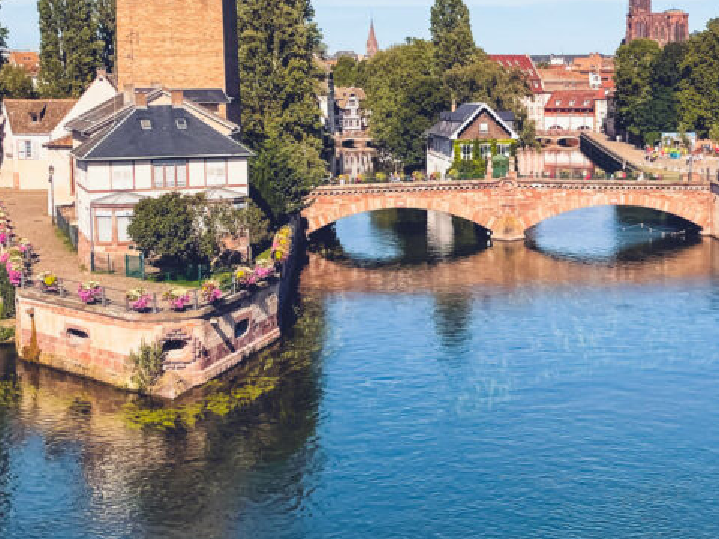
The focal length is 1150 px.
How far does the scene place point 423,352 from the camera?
5238 cm

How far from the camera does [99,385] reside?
47507mm

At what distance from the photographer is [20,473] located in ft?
128

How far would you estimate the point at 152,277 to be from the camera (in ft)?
177

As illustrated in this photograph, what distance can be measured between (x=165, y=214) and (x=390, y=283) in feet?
64.3

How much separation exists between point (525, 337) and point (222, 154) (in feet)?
57.7

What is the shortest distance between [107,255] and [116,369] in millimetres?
11246

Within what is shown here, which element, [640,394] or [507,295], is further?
[507,295]

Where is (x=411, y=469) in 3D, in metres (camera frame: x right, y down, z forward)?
(1.74, 6.48, 38.18)

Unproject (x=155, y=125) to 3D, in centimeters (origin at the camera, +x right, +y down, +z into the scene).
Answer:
(-1008, -726, 5869)

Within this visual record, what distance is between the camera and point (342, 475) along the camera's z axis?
37.9 meters

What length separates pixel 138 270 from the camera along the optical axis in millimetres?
53860

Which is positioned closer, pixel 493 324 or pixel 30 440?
pixel 30 440

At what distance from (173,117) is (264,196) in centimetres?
1041

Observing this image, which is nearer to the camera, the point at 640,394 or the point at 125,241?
the point at 640,394

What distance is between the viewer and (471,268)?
241 feet

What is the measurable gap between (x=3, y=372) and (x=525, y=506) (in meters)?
25.0

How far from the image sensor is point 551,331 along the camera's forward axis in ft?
183

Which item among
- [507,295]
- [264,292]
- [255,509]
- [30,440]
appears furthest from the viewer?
[507,295]

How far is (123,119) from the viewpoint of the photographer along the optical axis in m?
59.0

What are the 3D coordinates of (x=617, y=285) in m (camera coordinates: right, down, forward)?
(15.29, 0.98, 67.16)

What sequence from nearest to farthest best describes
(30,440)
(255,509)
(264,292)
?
1. (255,509)
2. (30,440)
3. (264,292)

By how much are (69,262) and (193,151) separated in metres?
7.96
